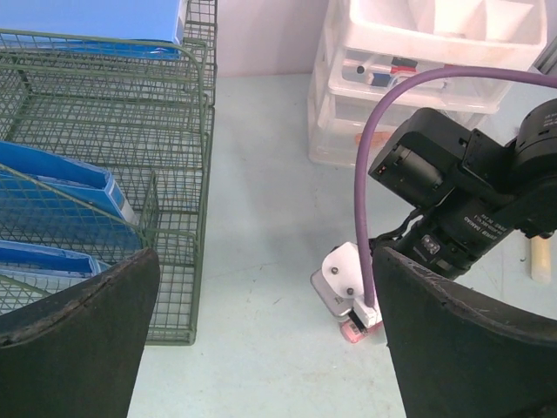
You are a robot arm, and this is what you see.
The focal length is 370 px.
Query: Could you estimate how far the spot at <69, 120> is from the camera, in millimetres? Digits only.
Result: 565
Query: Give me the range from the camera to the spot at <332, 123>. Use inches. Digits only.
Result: 20.9
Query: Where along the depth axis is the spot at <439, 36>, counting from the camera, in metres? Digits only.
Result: 0.422
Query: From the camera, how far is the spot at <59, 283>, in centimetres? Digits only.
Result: 29.0
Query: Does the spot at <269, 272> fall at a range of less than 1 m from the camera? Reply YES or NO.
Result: YES
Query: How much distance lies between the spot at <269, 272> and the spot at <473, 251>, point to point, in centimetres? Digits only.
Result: 24.3
